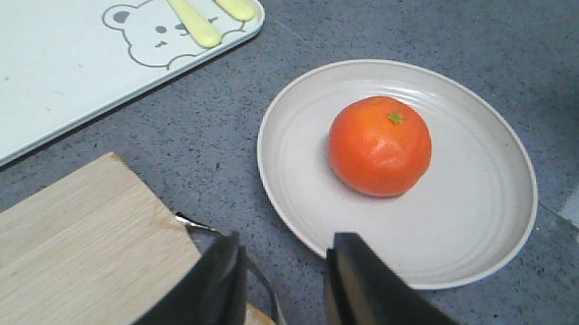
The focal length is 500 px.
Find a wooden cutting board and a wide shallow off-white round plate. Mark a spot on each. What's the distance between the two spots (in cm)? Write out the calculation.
Wooden cutting board: pixel (59, 271), depth: about 29.2 cm
Wide shallow off-white round plate: pixel (450, 232), depth: about 35.3 cm
Difference in the image plane: about 24.7 cm
Depth difference = 35.3 - 29.2 = 6.1 cm
Distance = sqrt(difference in the image plane^2 + depth difference^2) = sqrt(24.7^2 + 6.1^2) = 25.4 cm
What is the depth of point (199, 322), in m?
0.08
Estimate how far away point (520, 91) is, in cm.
45.3
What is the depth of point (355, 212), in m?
0.36
